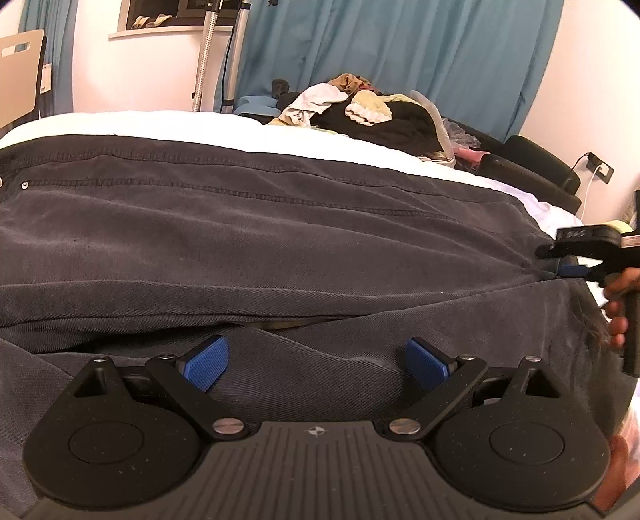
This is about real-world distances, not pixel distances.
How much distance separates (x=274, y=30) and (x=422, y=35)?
71.6 cm

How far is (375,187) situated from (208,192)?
0.677 feet

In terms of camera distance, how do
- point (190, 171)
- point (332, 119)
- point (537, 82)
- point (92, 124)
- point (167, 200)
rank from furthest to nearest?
1. point (537, 82)
2. point (332, 119)
3. point (92, 124)
4. point (190, 171)
5. point (167, 200)

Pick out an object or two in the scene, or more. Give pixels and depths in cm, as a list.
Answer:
- white bed [120,124]: 33.6 cm
- black couch [532,164]: 125.4 cm

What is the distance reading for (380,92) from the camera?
4.145 feet

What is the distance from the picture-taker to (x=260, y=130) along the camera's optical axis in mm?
419

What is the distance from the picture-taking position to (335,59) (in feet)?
3.835

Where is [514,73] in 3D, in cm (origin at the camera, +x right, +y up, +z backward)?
(116.7, 115.3, -118.8)

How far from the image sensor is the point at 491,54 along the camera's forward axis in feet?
3.687

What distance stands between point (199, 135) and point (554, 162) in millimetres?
1626

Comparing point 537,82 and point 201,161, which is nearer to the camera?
point 201,161

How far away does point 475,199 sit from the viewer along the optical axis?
432 millimetres

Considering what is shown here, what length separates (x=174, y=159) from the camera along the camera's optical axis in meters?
0.280

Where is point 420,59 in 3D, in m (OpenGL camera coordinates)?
(0.523, 1.049, -1.171)

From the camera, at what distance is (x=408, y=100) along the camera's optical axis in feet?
3.385

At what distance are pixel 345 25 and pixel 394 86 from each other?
16.16 inches

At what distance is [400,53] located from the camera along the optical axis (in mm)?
1160

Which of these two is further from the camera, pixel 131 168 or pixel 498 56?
pixel 498 56
